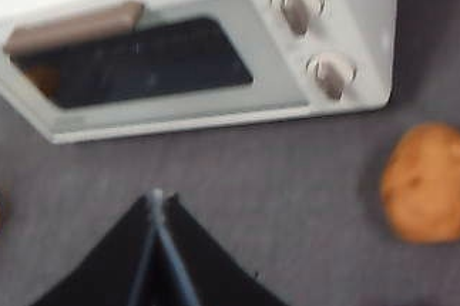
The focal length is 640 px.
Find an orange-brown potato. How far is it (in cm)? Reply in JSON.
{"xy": [433, 180], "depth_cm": 42.5}
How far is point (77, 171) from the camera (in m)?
0.69
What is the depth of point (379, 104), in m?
0.52
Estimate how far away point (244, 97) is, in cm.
55.9
